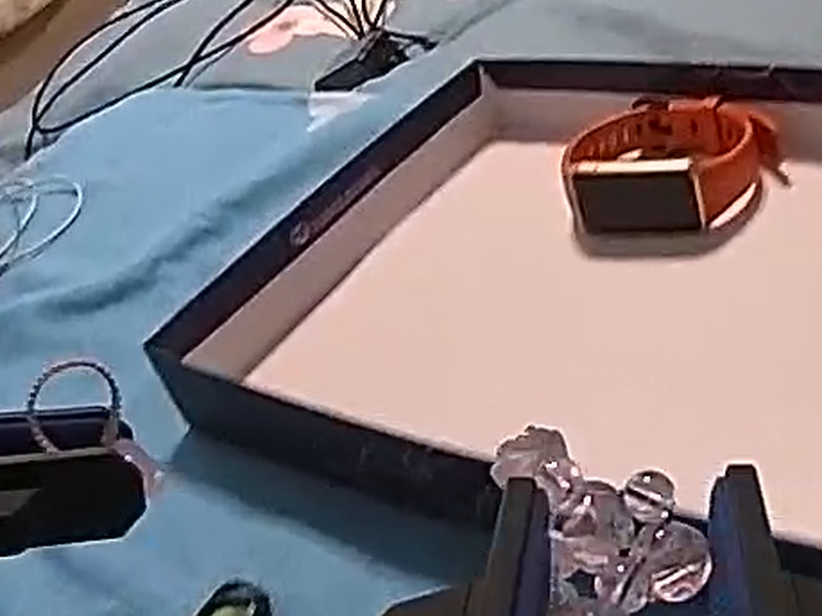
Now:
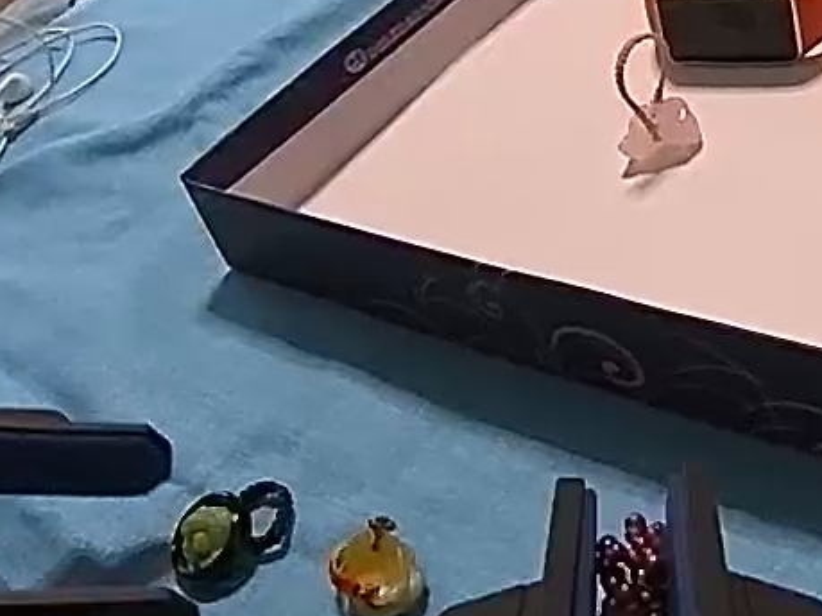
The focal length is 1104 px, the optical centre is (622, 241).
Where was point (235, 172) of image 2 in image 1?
[192, 340]
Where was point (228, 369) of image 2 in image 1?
[191, 520]
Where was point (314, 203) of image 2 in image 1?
[263, 371]
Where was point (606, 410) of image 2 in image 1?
hidden
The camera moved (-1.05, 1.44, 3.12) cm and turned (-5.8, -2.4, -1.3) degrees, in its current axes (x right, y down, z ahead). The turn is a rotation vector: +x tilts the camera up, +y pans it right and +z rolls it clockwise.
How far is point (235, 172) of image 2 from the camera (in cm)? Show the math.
Same point in image 1: (192, 340)
Lens distortion: too large to triangulate
Estimated depth ≈ 30.3 cm
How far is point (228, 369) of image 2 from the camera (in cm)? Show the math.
Same point in image 1: (191, 520)
Lens distortion: too large to triangulate
Estimated depth ≈ 27.2 cm
